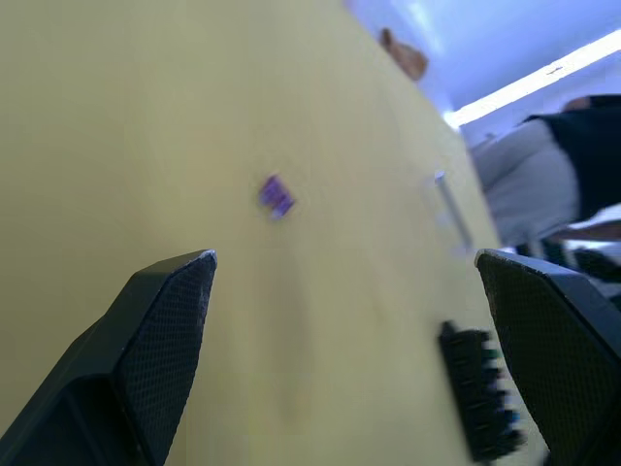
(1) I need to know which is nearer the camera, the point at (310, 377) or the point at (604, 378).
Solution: The point at (604, 378)
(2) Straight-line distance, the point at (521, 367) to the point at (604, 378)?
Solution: Approximately 2.3 cm
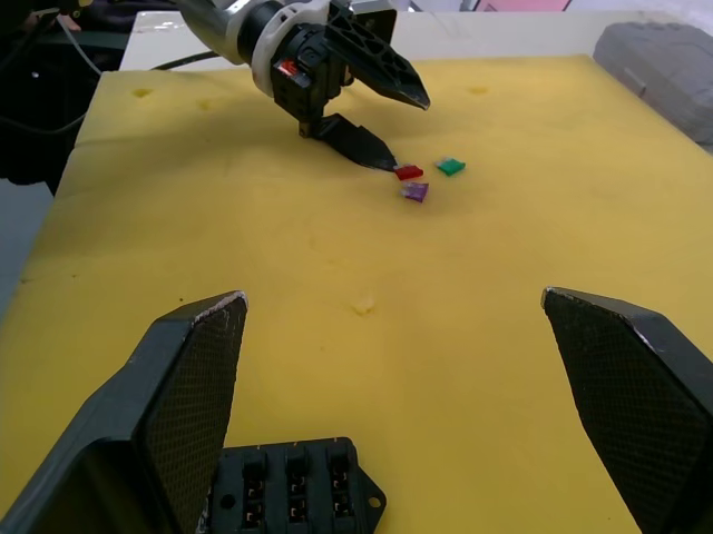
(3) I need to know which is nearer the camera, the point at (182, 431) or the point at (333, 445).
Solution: The point at (182, 431)
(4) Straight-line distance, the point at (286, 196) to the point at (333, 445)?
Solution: Approximately 18.2 cm
